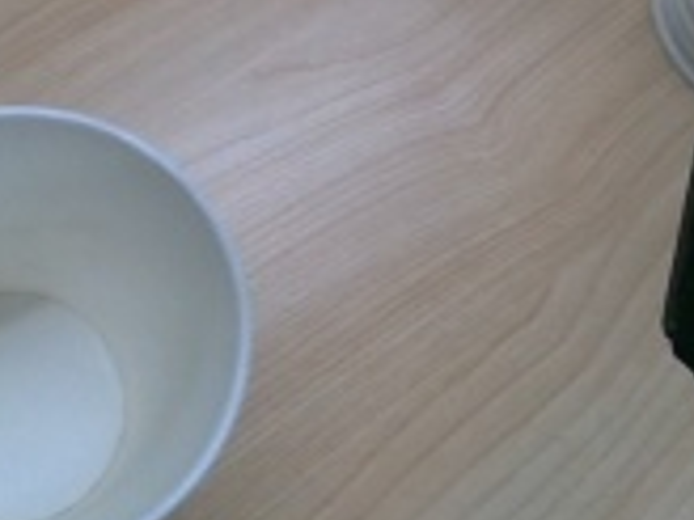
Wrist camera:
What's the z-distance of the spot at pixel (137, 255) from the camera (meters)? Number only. 0.182
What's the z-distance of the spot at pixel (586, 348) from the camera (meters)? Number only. 0.266
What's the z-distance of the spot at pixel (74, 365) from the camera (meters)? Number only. 0.214
